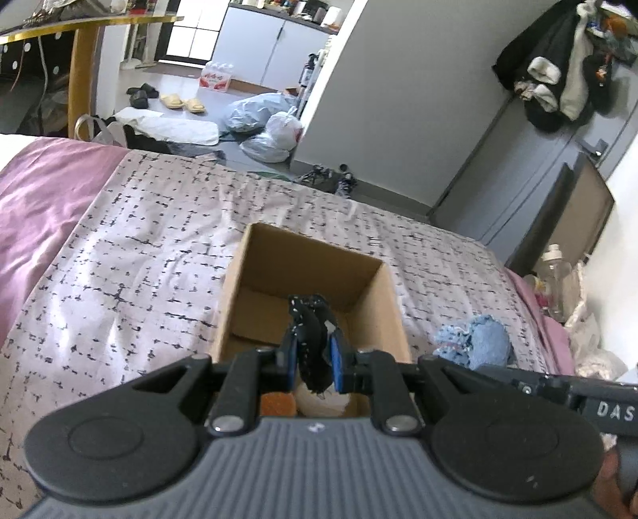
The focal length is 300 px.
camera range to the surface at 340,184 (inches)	55.8
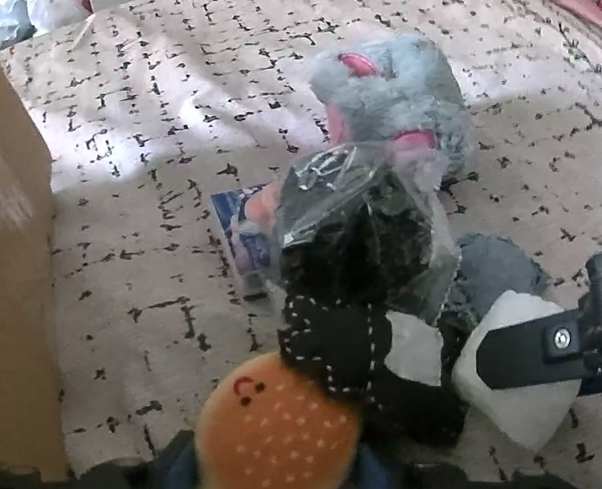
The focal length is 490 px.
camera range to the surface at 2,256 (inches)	5.8
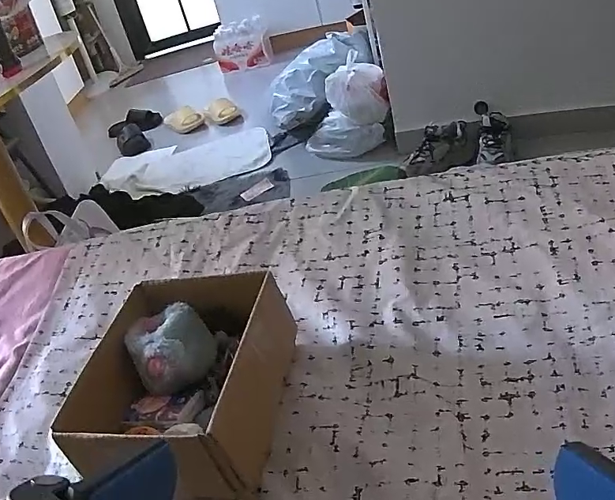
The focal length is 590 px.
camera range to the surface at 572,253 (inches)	22.6
